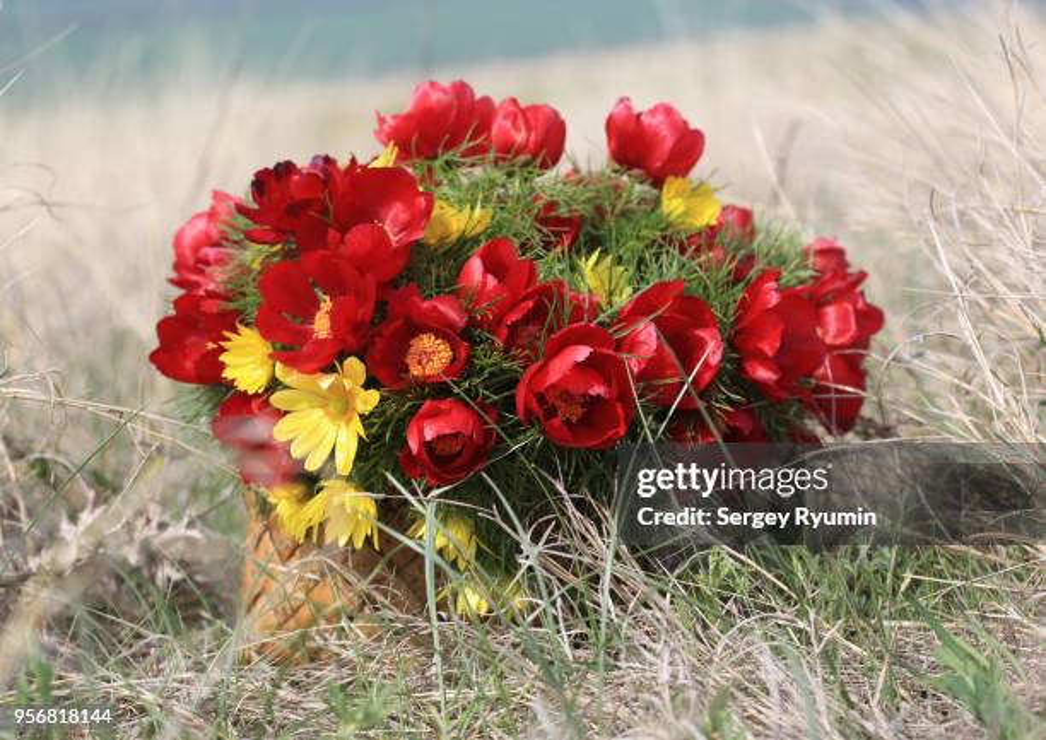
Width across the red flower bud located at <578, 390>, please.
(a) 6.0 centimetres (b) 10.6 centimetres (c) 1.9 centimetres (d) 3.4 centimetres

a

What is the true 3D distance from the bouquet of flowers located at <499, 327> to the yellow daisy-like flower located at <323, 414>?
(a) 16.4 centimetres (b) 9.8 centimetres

b

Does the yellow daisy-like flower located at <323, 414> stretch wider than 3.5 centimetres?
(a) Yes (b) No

a

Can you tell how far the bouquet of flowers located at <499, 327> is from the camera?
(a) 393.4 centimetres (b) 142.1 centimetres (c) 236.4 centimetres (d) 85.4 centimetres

d

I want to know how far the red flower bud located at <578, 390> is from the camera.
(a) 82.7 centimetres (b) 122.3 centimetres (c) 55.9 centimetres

a

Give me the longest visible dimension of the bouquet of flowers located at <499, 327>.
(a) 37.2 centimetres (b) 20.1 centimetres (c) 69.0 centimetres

a

